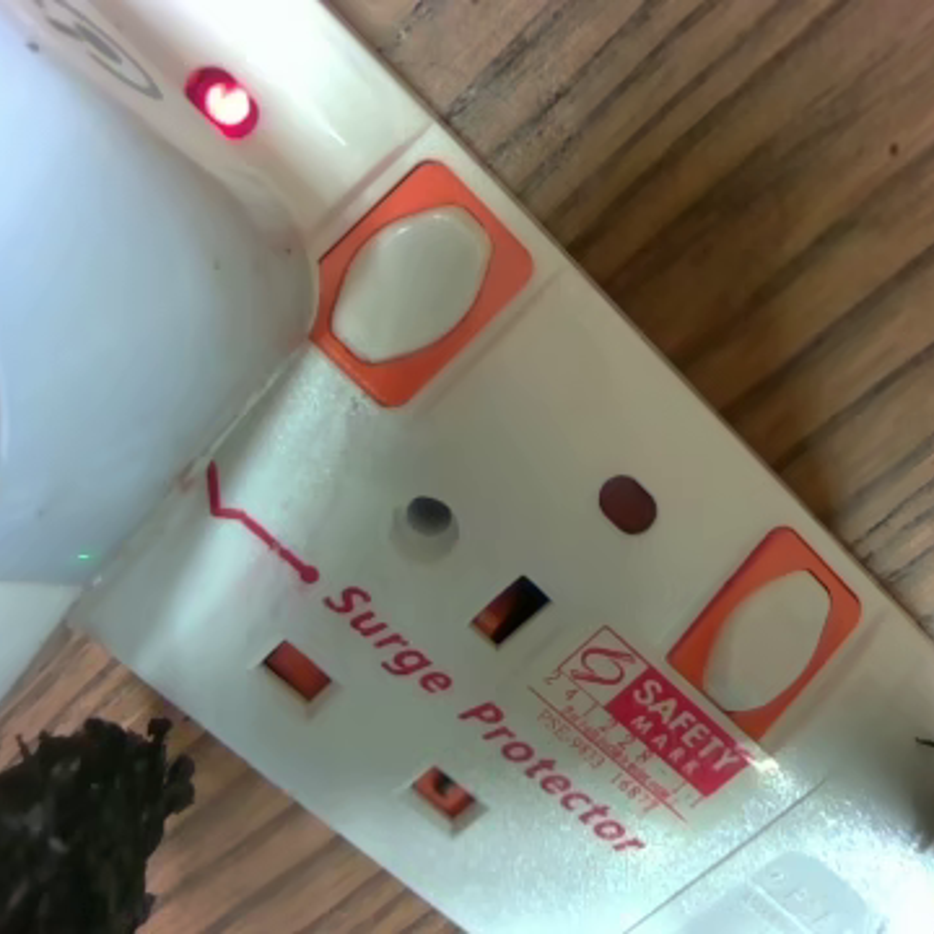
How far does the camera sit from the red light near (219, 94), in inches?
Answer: about 3.0 inches
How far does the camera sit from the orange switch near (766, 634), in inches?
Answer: about 3.7 inches
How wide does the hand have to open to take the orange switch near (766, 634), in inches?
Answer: about 0.8 inches
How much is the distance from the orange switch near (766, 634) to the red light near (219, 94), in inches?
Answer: about 3.0 inches
